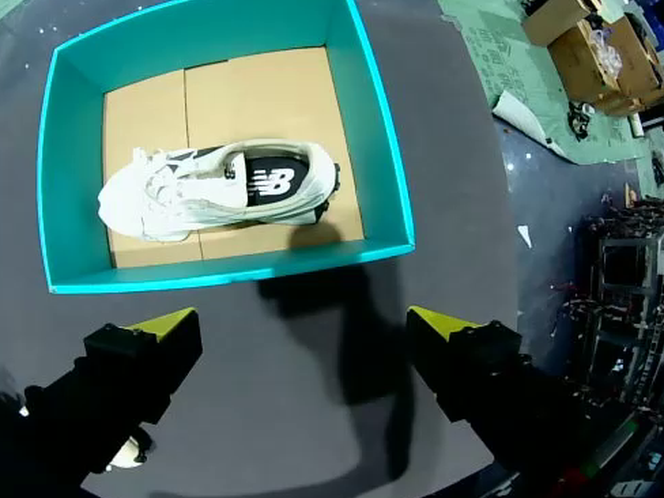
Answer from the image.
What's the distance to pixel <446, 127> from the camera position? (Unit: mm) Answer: 394 millimetres
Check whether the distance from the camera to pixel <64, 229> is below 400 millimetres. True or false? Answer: True
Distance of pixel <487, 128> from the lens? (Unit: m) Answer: 0.409 metres
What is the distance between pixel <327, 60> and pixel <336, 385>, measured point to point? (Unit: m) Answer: 0.470 metres
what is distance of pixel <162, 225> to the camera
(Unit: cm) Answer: 26.2 centimetres
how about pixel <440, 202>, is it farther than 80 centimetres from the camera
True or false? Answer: False
